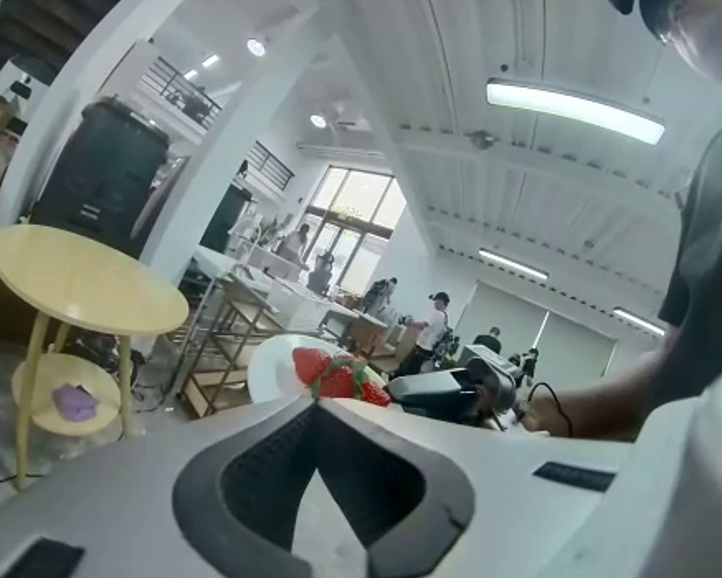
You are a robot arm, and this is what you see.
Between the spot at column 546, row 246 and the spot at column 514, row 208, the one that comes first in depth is the spot at column 514, row 208.
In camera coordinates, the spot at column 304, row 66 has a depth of 45.3 inches.
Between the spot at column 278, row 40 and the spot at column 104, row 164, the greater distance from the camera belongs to the spot at column 278, row 40.
